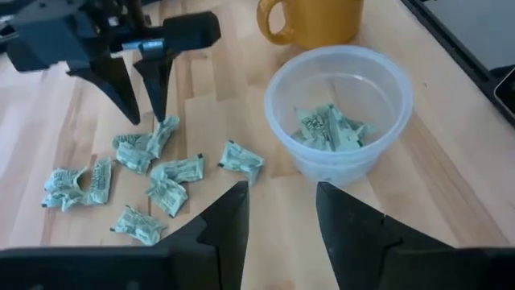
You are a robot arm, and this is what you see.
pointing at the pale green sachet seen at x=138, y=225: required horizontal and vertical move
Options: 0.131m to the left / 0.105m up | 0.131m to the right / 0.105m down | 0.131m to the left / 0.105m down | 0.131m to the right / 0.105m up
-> 0.131m to the left / 0.105m down
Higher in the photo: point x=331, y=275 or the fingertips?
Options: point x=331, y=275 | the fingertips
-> the fingertips
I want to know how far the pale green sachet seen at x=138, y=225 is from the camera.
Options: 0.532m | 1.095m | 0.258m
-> 0.258m
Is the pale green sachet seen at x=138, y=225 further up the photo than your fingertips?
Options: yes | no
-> no
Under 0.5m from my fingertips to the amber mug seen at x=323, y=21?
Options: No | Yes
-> Yes
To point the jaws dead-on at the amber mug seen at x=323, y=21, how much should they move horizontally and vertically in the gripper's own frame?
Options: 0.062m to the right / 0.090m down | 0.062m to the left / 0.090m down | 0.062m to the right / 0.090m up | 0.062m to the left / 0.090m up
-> 0.062m to the right / 0.090m up
